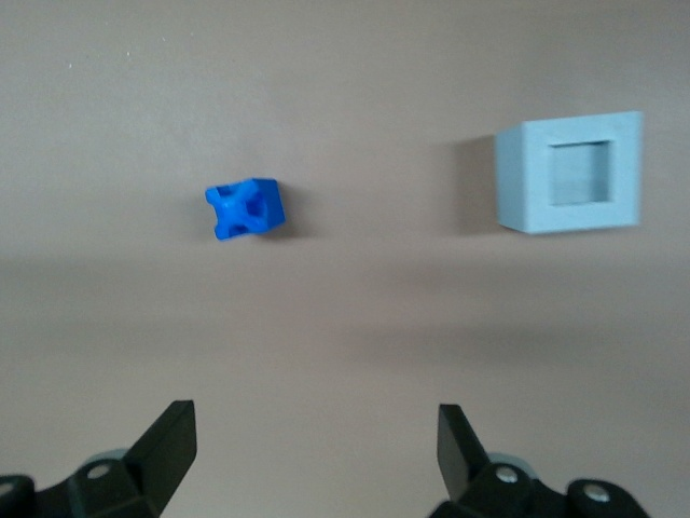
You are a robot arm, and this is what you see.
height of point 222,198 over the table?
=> 3.3in
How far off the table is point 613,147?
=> 3.0in
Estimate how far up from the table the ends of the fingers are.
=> 11.1in
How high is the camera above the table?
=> 16.7in
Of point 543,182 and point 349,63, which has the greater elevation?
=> point 543,182
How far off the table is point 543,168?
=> 3.0in
